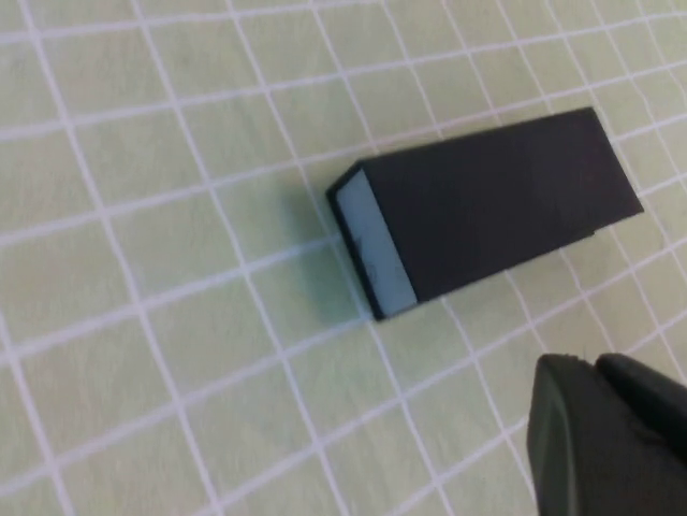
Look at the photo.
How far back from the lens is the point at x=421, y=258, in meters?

approximately 0.299 m

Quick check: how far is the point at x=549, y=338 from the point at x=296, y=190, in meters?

approximately 0.164 m

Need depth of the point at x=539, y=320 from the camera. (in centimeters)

approximately 36.5 cm

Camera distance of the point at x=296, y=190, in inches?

approximately 12.5 in

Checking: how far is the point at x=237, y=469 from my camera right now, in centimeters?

approximately 26.6 cm

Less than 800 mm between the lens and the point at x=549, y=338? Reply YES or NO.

YES

